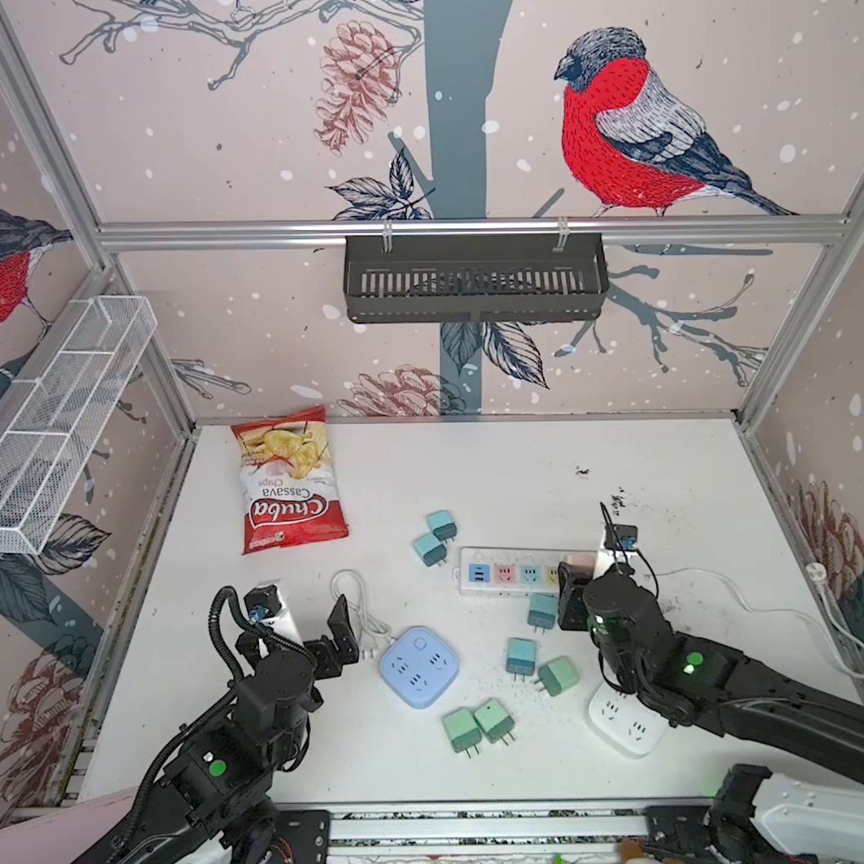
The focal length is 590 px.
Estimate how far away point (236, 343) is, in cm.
114.1
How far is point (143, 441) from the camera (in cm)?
113.7
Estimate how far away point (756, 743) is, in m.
0.55
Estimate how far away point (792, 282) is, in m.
1.04
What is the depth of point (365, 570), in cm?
100.1
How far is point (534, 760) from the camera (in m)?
0.82
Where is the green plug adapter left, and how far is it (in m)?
(460, 724), 0.835 m
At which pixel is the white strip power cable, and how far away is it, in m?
(658, 524), 1.068 m
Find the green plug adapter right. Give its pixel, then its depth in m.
(496, 724), 0.820 m
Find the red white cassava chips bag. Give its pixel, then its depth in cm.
(291, 496), 106.1 cm
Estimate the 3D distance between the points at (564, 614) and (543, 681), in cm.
20.3
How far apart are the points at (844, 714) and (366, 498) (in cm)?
77.8
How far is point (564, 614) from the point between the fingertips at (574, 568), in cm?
11.0
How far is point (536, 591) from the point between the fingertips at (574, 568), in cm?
14.6
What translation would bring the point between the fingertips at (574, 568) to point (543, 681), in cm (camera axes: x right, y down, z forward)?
-3.3, 17.6, 5.3
